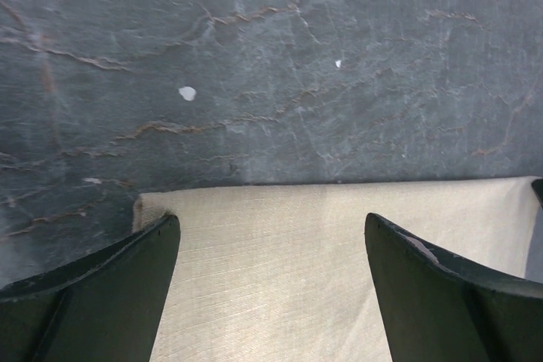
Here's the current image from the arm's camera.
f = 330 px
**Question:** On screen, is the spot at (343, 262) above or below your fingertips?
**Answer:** Below

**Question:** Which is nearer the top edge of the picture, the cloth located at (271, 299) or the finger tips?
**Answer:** The finger tips

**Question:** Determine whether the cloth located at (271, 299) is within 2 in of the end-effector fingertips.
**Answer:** No

